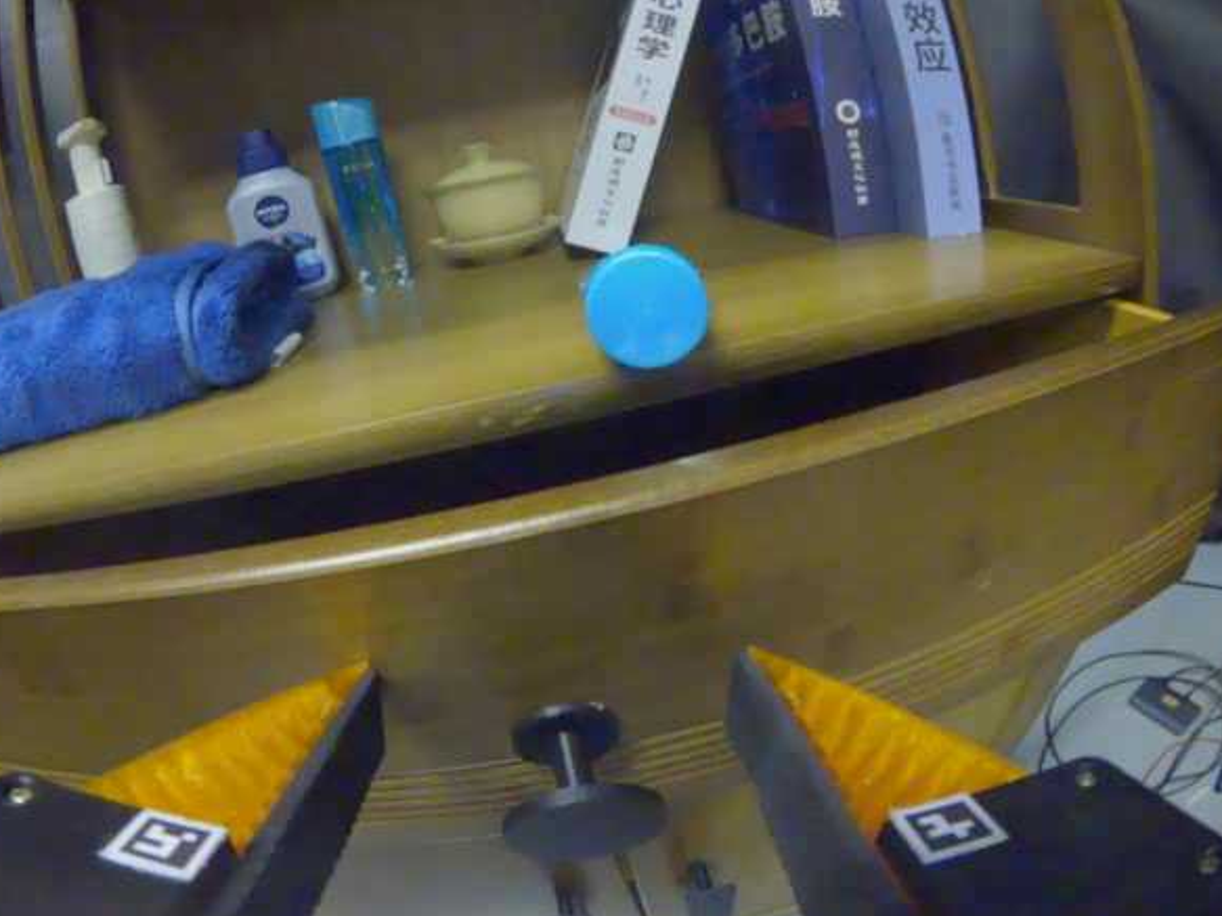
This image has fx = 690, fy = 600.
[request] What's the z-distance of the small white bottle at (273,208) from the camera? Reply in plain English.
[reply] Maybe 0.403m.
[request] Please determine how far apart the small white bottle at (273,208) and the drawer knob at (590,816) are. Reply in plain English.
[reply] Looks like 0.423m.
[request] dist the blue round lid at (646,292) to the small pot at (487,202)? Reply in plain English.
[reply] About 0.254m, straight-line.
